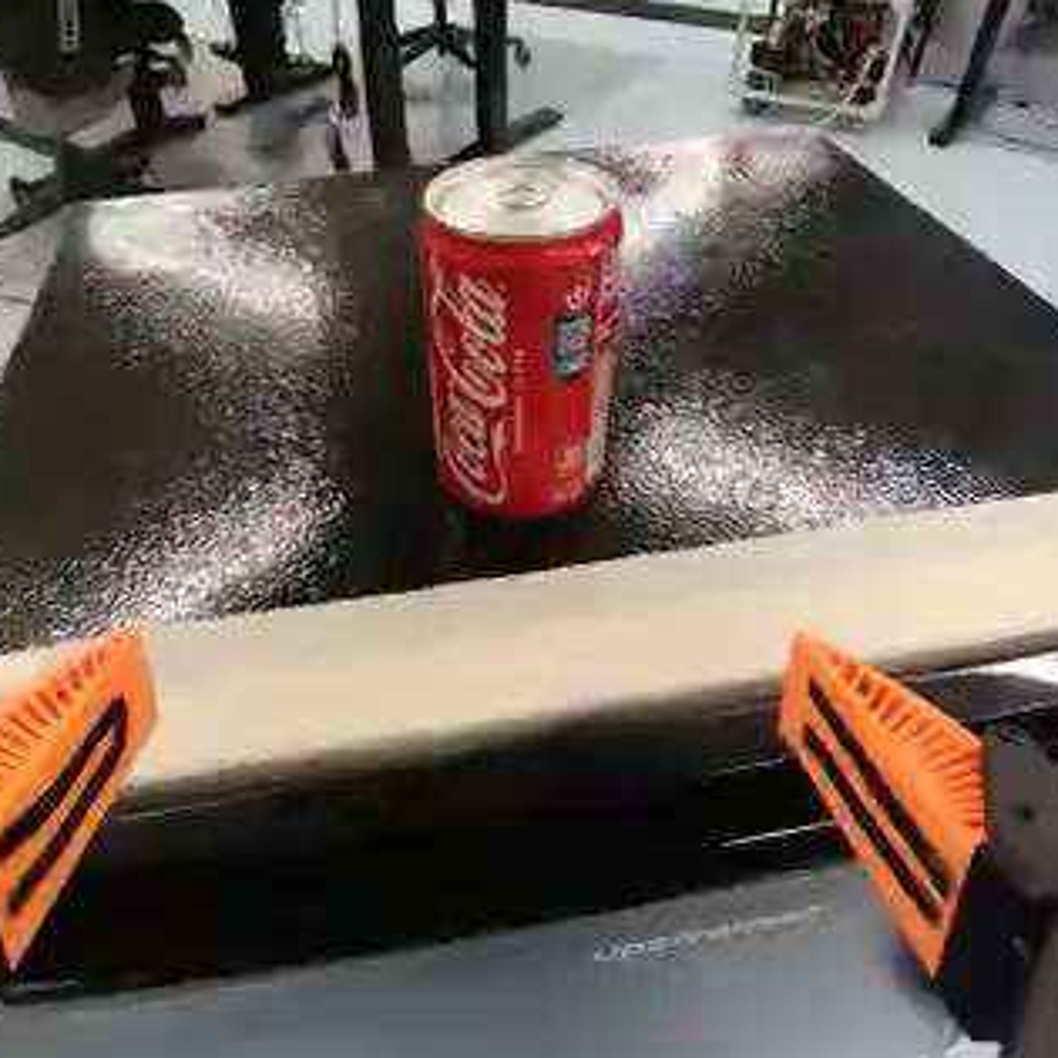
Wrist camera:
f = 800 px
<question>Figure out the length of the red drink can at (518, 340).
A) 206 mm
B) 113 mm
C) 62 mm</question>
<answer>B</answer>
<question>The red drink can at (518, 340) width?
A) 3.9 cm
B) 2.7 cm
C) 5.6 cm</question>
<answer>C</answer>
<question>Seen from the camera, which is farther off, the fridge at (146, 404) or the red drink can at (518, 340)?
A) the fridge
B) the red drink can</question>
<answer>A</answer>
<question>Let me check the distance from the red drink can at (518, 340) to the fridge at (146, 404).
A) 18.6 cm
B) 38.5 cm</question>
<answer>A</answer>
